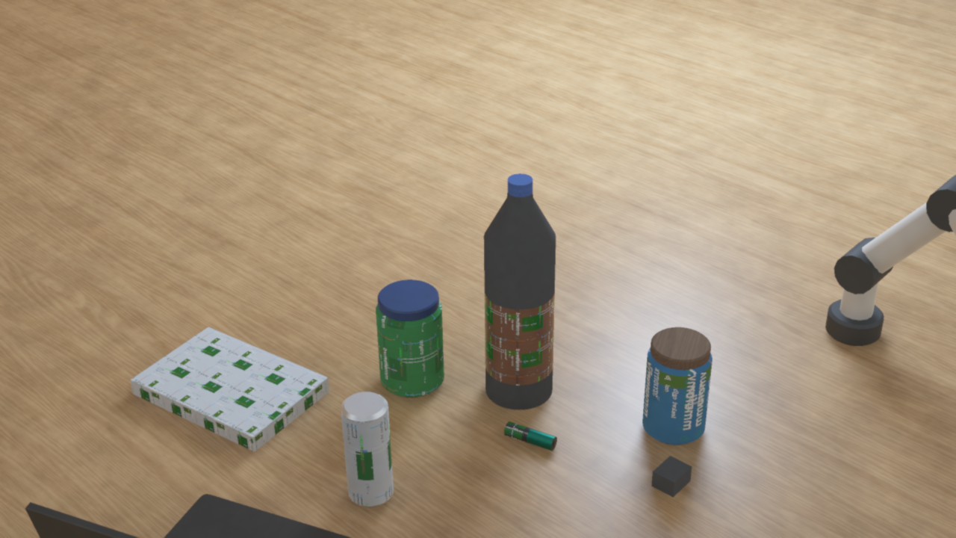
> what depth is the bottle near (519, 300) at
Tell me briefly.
Roughly 1.52 m from the viewpoint.
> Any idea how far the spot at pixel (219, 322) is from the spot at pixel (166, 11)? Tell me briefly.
Roughly 1.30 m in a straight line.
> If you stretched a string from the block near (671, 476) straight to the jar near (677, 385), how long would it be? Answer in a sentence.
I'd say 0.11 m.
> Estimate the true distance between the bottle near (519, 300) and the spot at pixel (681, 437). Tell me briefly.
Close to 0.26 m.
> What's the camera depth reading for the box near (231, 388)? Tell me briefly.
About 1.62 m.
